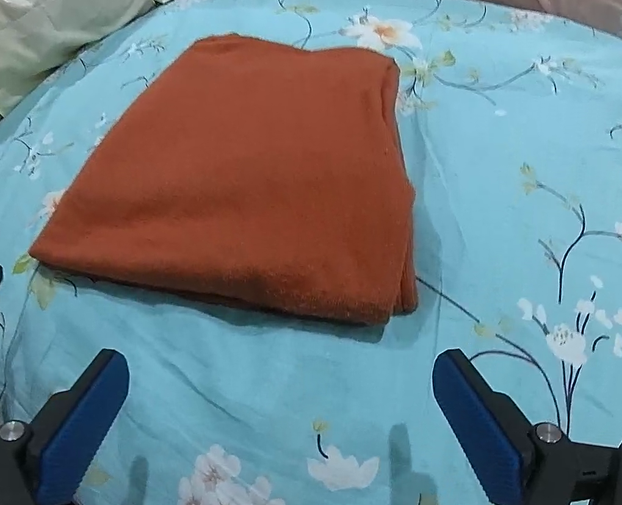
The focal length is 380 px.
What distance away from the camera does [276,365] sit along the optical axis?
169 millimetres

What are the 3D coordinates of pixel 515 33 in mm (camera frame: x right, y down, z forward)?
(281, -288, 386)

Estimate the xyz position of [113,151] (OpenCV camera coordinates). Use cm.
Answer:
(-14.6, -7.5, 24.5)

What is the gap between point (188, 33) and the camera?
0.475 metres

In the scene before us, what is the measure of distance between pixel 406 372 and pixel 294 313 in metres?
0.064

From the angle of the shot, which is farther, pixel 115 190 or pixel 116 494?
pixel 115 190

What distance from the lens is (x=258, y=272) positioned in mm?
180

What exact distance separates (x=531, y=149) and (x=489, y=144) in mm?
37

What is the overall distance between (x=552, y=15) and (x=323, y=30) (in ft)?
1.185

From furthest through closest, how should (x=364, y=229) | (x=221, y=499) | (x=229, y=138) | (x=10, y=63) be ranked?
(x=10, y=63) > (x=229, y=138) > (x=364, y=229) > (x=221, y=499)

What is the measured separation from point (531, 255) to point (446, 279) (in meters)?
0.056

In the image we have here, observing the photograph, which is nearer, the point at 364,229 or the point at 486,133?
the point at 364,229

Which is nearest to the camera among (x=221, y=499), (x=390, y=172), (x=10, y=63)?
(x=221, y=499)

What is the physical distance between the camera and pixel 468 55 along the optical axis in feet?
1.212

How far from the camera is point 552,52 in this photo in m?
0.346

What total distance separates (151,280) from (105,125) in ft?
0.856

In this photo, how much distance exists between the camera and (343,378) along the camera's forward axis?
0.523 ft

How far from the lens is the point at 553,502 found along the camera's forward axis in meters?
0.048

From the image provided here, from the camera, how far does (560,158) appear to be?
245 millimetres

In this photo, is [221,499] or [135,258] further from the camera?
[135,258]

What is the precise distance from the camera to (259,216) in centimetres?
20.2

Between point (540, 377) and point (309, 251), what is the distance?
0.126 m

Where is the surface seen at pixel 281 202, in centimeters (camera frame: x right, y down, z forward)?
(-1.6, -2.8, 20.6)
